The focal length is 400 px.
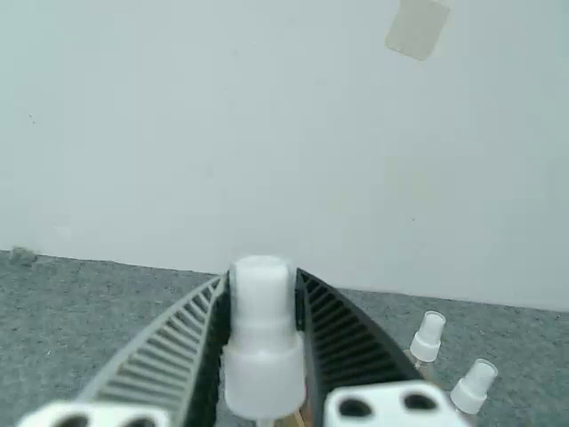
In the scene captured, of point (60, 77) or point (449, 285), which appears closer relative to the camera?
point (60, 77)

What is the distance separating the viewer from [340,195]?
24.50 inches

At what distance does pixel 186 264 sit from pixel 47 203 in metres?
0.221

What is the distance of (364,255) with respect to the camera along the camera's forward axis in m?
0.693

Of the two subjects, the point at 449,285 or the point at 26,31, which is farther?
the point at 449,285

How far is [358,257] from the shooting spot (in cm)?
69.3

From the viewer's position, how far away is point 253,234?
0.643m

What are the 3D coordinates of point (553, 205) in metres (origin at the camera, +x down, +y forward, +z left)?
(-0.012, 0.643, -0.435)

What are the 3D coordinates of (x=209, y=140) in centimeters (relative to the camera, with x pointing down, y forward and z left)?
(-9.9, 56.0, 9.7)

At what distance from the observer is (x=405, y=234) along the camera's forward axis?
67.5 cm

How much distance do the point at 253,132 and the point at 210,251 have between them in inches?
8.30

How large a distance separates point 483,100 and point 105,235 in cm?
57.5

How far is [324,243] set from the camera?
67.0 centimetres

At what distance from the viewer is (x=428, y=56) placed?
526 millimetres

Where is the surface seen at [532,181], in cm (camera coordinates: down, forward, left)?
(-4.7, 61.8, -38.7)

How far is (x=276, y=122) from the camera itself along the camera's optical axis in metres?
0.549

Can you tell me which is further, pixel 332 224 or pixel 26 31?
pixel 332 224

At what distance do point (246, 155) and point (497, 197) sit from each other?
1.292ft

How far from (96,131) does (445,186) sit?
50.7 cm

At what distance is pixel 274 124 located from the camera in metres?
0.551

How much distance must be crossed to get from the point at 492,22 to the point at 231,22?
1.085 ft
